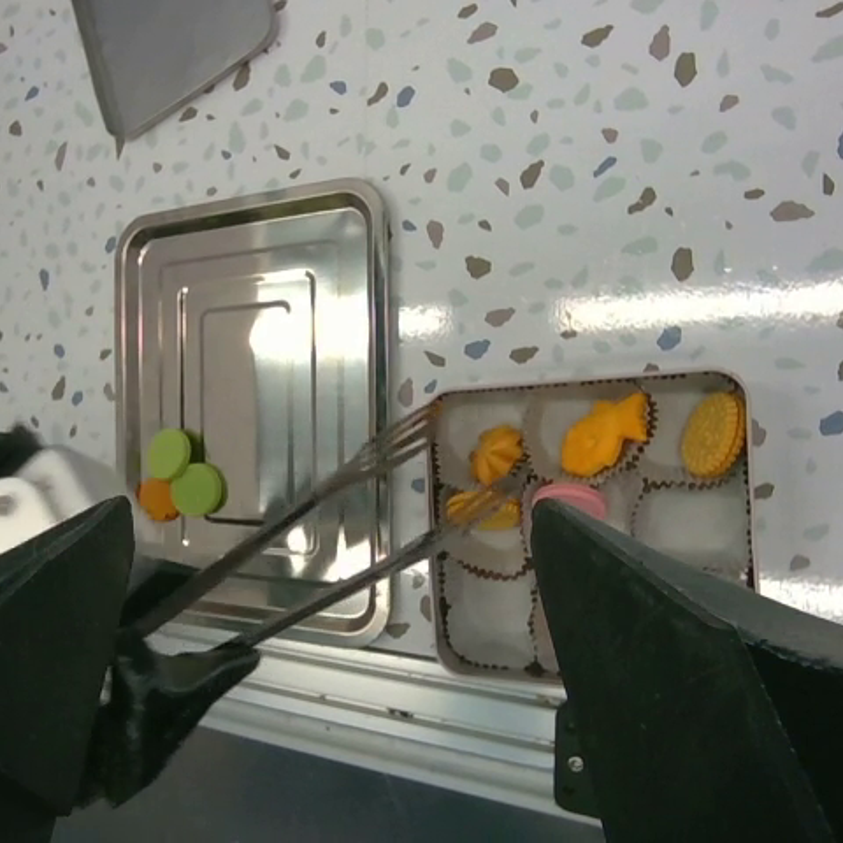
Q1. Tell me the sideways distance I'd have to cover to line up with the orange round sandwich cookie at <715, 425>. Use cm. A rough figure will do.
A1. Estimate: 21 cm to the right.

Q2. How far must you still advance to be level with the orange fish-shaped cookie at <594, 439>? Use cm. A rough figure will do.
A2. 18 cm along the approach axis.

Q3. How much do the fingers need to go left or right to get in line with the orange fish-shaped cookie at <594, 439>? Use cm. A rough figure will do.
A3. About 16 cm to the right.

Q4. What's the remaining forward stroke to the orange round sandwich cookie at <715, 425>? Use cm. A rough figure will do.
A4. The orange round sandwich cookie at <715, 425> is 16 cm ahead.

